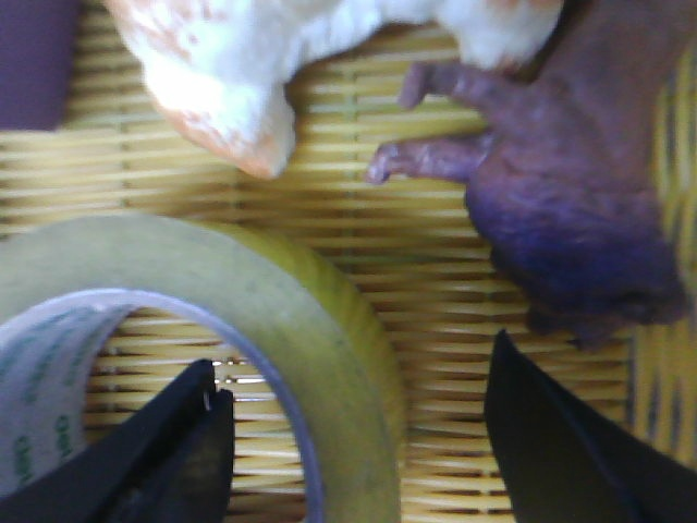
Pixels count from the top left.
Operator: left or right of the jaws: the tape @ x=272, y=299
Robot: left
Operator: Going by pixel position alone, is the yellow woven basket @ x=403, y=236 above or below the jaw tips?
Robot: above
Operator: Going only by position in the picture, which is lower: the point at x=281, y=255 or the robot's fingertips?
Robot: the robot's fingertips
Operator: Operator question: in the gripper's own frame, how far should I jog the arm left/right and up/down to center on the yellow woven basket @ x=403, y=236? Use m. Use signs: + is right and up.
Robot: [0.013, 0.022]
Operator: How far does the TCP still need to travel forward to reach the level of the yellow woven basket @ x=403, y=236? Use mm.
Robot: 43
